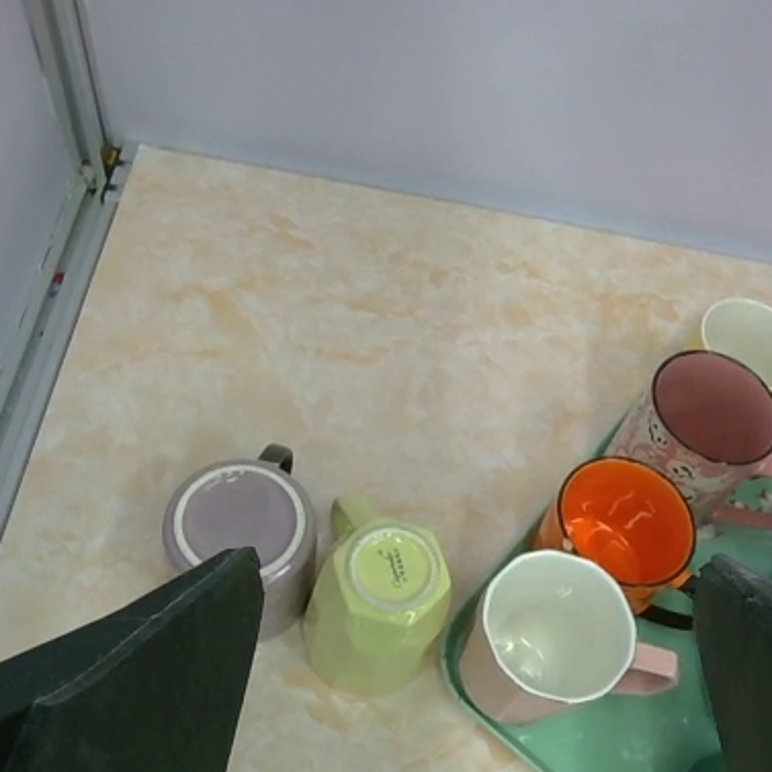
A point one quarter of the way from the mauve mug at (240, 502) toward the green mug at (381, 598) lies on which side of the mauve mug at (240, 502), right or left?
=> Right.
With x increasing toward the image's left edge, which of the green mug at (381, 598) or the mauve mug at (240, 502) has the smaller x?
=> The green mug.
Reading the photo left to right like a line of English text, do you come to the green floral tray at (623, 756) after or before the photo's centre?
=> After.
